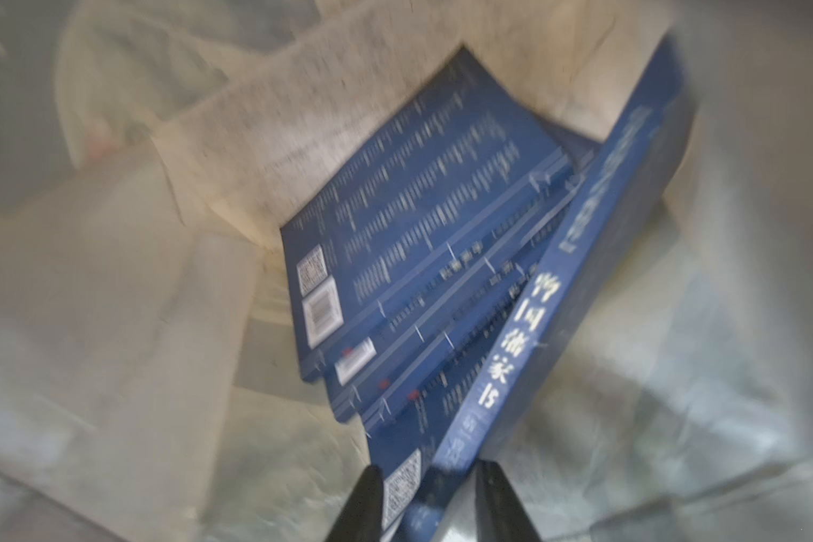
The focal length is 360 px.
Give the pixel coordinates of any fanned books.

x=432, y=210

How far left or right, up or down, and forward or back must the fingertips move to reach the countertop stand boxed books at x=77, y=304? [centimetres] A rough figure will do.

not found

